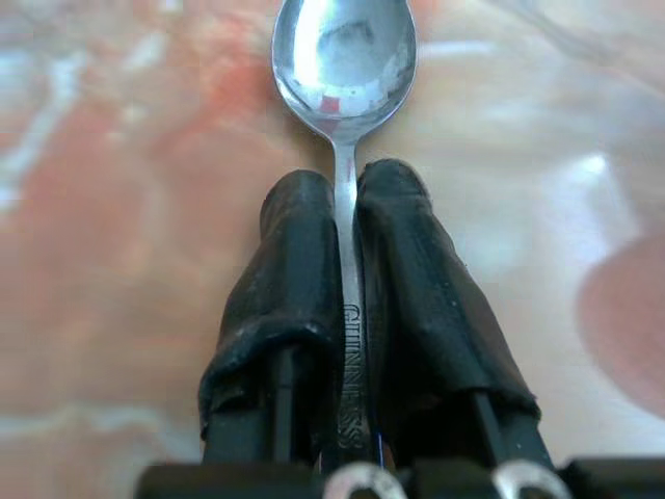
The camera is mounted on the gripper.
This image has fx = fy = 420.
The estimated depth of the surface at column 55, row 453 from the camera is 8 cm.
From the lens, the surface at column 591, row 265 is about 9 cm away.
Checking the surface at column 419, row 73 against the surface at column 221, row 43, the one with less depth is the surface at column 419, row 73.
From the viewpoint of this photo, the surface at column 532, row 344 is 9 cm away.
The surface at column 443, row 88 lies at roughly 12 cm from the camera.
Along the camera's viewing axis, the surface at column 243, row 216 is 11 cm out.
As the crow flies, the surface at column 532, row 344 to the surface at column 55, row 453 is 10 cm.
